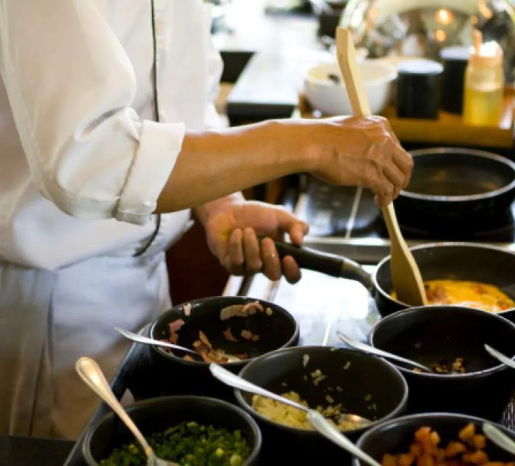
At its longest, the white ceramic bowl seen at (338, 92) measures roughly 0.13 metres.
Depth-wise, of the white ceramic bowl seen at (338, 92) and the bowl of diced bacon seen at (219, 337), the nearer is the bowl of diced bacon.
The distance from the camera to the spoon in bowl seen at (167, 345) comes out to 1.24 metres.
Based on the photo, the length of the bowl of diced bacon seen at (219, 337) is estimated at 0.14 metres.
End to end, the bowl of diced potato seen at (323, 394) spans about 0.15 metres.
